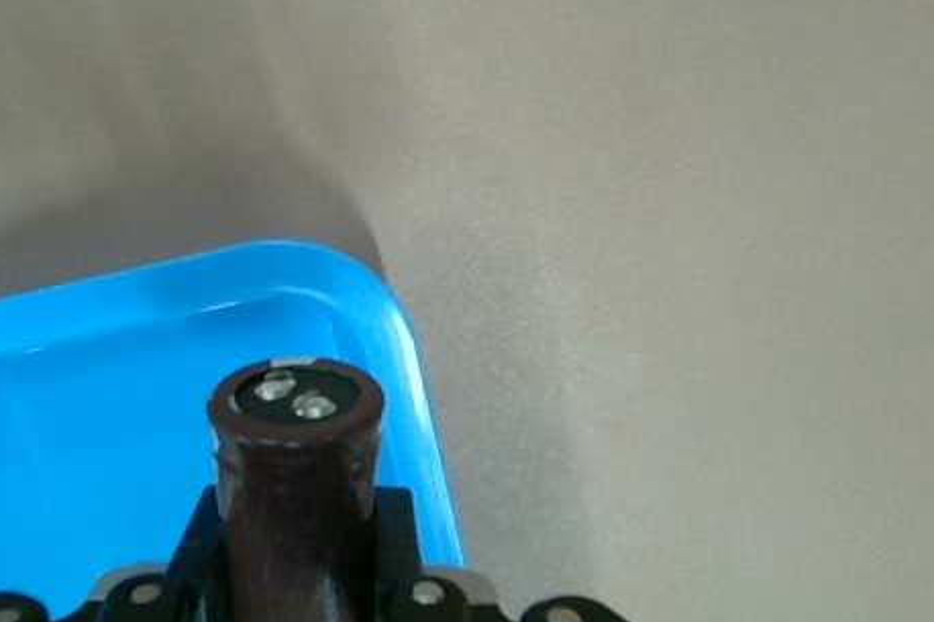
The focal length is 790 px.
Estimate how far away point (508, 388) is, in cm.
24.6
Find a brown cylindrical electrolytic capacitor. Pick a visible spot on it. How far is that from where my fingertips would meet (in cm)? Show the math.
Where the fingertips would meet: at (305, 560), depth ≈ 16.4 cm
Brown cylindrical electrolytic capacitor: at (296, 421), depth ≈ 13.0 cm
Ahead = object depth - fingertip depth = 13.0 - 16.4 = -3.4 cm
Right of the fingertips ≈ 0.1 cm
Down from the fingertips ≈ -3.6 cm
Total distance = √(ahead² + right² + down²) = √((-3.4)² + 0.1² + (-3.6)²) = 5.0 cm
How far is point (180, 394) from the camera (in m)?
0.242
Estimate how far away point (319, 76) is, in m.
0.217
